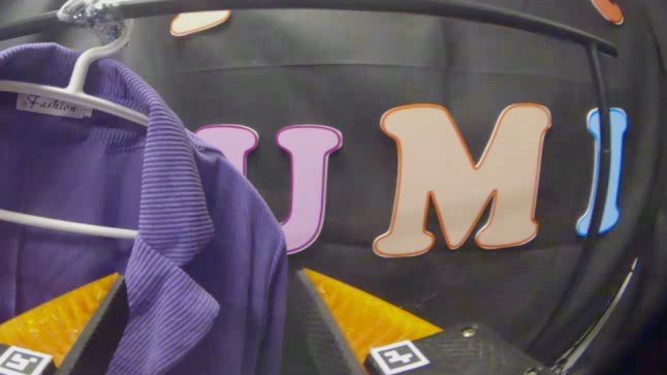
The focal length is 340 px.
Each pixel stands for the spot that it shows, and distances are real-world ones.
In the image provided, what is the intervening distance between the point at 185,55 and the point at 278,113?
0.933 feet

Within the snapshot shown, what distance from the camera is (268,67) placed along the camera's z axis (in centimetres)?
61.1

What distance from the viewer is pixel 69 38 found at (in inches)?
20.59

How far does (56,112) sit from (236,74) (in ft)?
1.712

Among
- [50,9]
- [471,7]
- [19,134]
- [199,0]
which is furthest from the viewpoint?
[50,9]

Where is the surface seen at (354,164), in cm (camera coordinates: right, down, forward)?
(4.0, -4.6, 61.5)

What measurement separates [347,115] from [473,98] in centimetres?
25.5

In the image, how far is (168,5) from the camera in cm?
17.1

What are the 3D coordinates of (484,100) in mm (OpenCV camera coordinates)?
(306, -164, 568)

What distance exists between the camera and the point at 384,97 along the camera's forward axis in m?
0.587

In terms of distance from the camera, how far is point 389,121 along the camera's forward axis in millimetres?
575

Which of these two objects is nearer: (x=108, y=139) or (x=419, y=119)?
(x=108, y=139)

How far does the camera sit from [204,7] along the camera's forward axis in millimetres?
179

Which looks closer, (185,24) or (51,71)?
(51,71)

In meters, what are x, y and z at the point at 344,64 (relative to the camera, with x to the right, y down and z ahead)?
(0.033, -0.260, 0.592)

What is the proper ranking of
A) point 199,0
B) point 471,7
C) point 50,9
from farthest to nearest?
point 50,9 → point 471,7 → point 199,0

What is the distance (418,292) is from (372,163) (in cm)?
31.3

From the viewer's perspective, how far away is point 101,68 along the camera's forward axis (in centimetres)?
16.6

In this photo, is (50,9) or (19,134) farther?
(50,9)

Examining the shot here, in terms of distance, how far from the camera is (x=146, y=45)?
0.642 m

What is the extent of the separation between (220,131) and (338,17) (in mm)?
370

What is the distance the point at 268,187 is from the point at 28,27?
52.9 centimetres

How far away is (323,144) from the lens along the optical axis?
614mm
